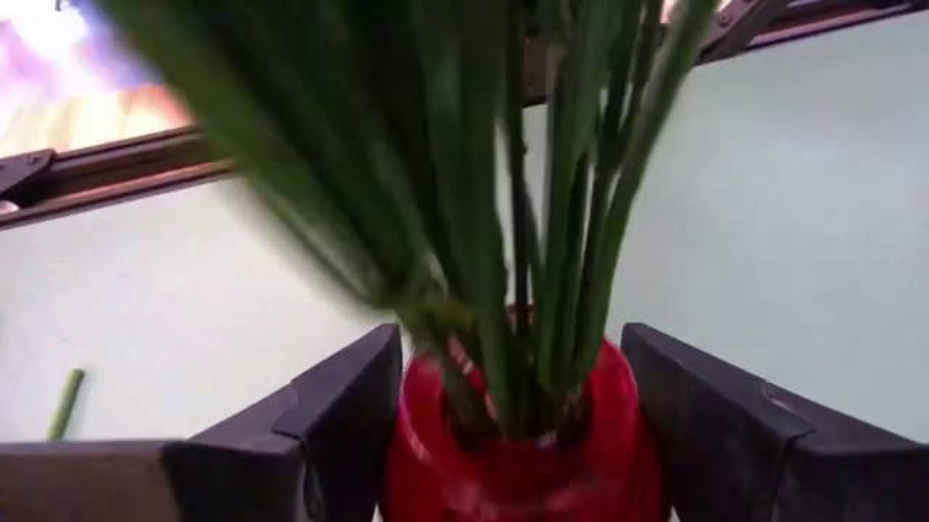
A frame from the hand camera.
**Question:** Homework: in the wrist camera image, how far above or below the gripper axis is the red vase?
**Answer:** 0.4 cm down.

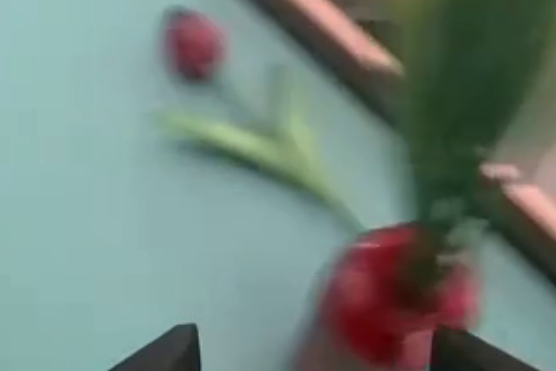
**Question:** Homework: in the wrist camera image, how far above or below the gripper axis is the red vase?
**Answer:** 3.6 cm down.

